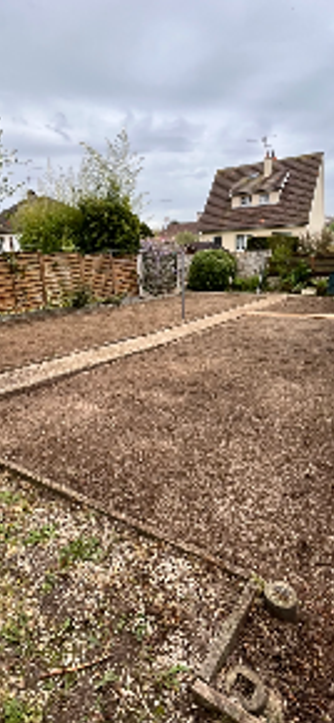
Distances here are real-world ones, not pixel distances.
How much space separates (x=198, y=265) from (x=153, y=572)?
1757 centimetres

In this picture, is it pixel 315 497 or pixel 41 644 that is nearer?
pixel 41 644

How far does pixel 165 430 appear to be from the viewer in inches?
173

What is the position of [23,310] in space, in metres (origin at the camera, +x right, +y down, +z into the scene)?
(-4.17, -1.50, 12.68)

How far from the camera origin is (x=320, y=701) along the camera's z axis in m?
1.87

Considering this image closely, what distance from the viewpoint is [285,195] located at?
29975mm

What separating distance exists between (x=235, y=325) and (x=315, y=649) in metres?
8.94

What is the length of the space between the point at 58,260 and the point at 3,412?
31.9 feet

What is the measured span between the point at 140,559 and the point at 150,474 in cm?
101

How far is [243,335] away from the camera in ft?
31.0

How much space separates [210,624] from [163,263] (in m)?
17.1

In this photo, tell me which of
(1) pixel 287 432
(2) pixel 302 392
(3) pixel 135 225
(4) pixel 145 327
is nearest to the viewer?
(1) pixel 287 432

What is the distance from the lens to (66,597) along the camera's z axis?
2.26m

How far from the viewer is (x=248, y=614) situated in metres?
2.24

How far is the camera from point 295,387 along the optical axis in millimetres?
5818

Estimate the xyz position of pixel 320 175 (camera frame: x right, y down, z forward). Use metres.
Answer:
(9.99, -12.37, 31.27)

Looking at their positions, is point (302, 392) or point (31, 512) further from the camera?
point (302, 392)

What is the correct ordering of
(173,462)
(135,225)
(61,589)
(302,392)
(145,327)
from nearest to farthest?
1. (61,589)
2. (173,462)
3. (302,392)
4. (145,327)
5. (135,225)

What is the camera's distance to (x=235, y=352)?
7.80m

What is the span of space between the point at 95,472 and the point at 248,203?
31.1m

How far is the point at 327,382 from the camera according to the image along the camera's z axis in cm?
606

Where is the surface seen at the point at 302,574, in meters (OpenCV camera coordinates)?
(0.73, 1.16, 2.59)

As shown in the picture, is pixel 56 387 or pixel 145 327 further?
pixel 145 327
